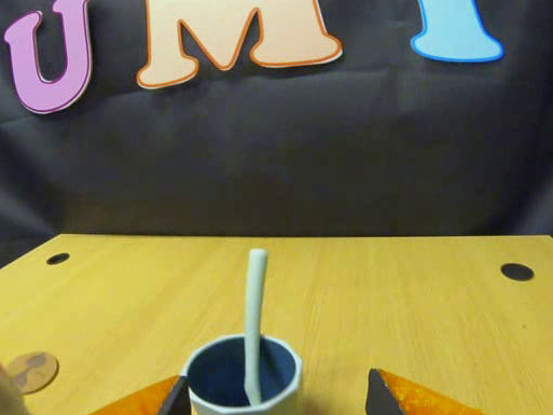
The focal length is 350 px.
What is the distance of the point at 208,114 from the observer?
0.582 m

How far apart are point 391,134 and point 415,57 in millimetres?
158

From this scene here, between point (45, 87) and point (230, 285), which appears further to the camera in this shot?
point (45, 87)

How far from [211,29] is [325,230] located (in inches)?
18.05

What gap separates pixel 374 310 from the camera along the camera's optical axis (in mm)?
378

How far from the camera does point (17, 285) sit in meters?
0.499

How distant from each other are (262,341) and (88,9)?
0.731m

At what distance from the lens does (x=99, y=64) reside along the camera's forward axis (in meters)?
0.552

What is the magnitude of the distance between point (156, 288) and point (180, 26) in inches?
19.95

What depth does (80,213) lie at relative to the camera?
0.682 m

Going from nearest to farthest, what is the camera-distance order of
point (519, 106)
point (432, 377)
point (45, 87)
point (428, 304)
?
point (432, 377) → point (428, 304) → point (519, 106) → point (45, 87)

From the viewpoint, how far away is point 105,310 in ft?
1.379

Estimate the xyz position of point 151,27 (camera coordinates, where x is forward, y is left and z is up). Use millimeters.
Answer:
(523, 225, 378)

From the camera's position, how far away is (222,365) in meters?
0.223

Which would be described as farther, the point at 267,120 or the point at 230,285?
the point at 267,120

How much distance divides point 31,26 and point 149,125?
1.345 ft

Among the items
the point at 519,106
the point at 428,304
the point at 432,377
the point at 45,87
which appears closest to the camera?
the point at 432,377

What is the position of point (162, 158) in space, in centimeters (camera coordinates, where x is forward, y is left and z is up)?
(62.4, 21.5, 10.7)

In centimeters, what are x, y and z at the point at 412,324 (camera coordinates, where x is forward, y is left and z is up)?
(34.1, -15.1, -14.5)

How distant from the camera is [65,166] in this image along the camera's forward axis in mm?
631

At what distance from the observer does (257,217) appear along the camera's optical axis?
0.636 m

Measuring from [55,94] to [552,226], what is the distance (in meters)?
1.029

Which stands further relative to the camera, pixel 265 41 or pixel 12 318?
pixel 265 41
